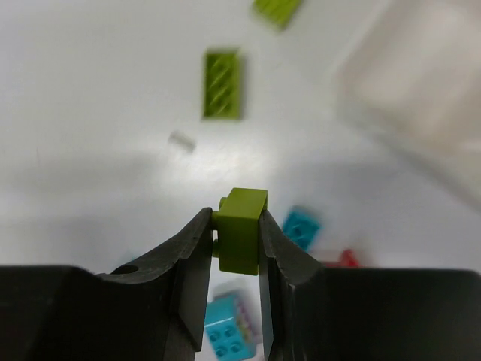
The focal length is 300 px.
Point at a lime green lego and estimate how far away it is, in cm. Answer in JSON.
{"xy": [241, 226], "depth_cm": 13.4}
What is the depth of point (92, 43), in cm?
29.8
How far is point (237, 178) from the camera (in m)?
0.289
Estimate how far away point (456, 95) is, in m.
0.249
